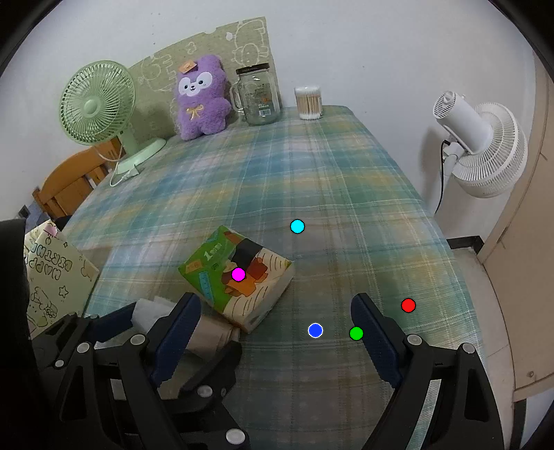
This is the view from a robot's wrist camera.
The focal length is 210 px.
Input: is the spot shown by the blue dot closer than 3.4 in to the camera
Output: No
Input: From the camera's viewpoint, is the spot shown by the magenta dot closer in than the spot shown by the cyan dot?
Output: Yes
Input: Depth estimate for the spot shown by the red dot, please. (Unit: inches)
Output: The spot shown by the red dot sits about 4.8 in away.
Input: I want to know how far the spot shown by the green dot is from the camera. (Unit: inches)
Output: I'd estimate 4.7 in.
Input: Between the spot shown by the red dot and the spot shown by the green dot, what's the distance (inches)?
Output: I'd say 1.7 in.
